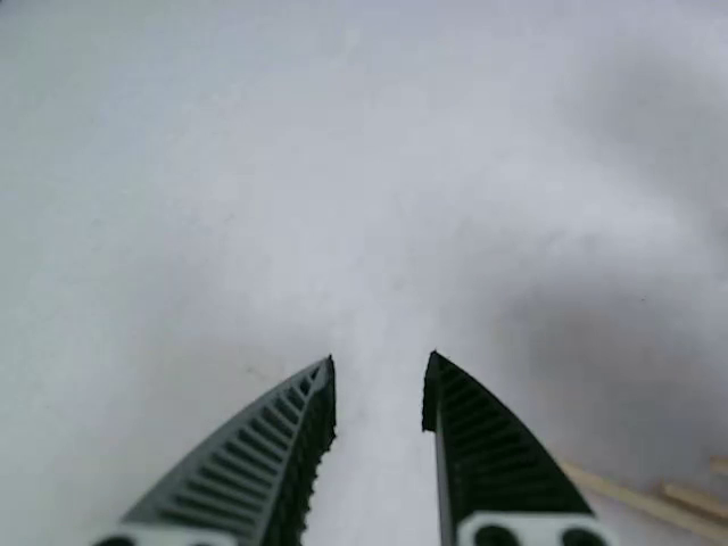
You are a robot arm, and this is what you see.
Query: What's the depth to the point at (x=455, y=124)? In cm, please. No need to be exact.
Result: 24
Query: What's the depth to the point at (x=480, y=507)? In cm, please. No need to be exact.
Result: 8
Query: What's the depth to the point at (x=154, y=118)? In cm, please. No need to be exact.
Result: 26
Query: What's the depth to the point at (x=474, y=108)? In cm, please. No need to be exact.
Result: 25
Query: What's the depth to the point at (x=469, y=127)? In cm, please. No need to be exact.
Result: 24
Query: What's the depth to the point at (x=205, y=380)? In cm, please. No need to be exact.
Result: 20
